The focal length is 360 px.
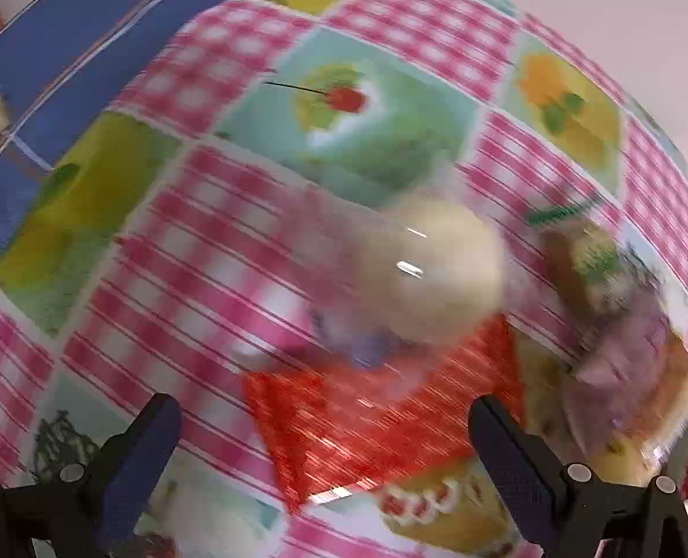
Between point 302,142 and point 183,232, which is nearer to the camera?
point 183,232

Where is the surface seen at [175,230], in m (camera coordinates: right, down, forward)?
(-0.074, -0.022, 0.145)

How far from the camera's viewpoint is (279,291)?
0.147 meters

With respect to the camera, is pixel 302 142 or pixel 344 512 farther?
pixel 302 142

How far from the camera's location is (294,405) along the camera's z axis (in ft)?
0.448

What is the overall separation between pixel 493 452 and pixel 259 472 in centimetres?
9.2

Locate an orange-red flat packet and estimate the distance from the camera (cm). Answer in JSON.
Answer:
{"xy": [383, 422], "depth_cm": 14.0}

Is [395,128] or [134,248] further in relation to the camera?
[395,128]

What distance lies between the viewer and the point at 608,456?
0.462 feet

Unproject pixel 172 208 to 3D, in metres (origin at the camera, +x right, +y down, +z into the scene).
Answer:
(-0.077, -0.033, 0.147)

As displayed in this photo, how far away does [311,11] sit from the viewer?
19.8 cm

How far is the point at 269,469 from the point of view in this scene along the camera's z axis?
0.129 meters

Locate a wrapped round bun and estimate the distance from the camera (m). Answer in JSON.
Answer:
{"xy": [435, 270], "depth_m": 0.121}

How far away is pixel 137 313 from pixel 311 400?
0.082 metres

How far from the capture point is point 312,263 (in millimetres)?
153

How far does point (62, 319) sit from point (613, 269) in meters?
0.285

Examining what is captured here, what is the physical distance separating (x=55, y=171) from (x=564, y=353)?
0.295m

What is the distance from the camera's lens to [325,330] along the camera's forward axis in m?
0.147

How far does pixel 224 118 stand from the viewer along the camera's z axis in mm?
163
